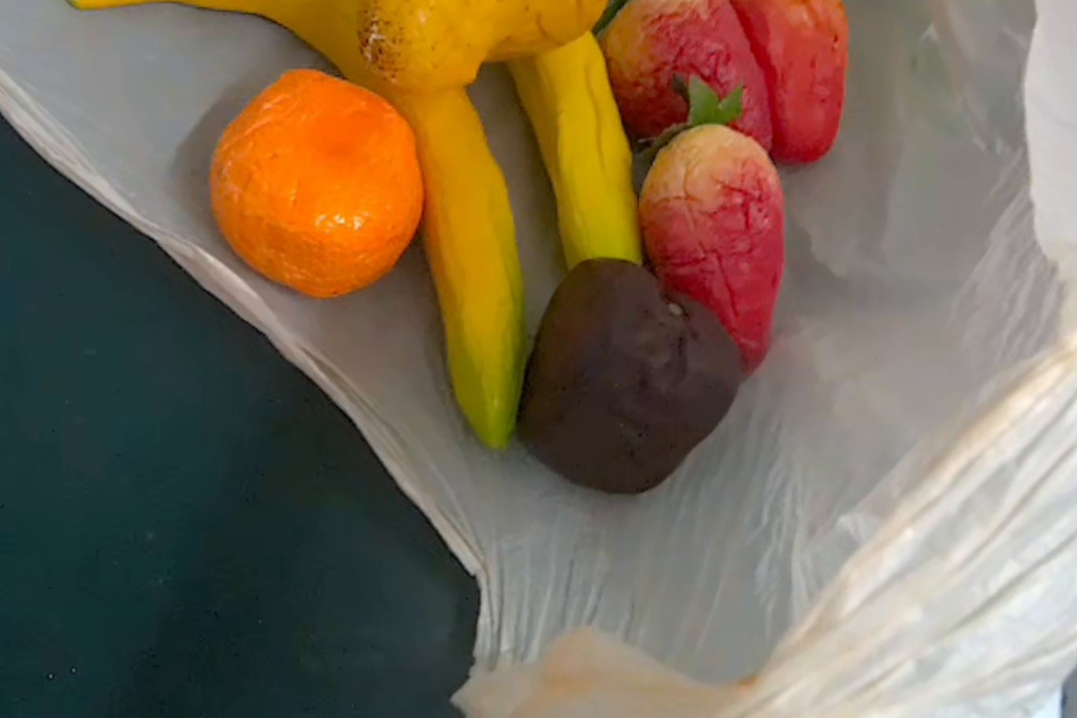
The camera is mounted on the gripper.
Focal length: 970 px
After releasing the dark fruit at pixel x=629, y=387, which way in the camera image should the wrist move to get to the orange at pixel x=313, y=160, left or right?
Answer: left
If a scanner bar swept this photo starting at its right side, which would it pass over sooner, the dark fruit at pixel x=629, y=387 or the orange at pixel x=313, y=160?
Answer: the dark fruit
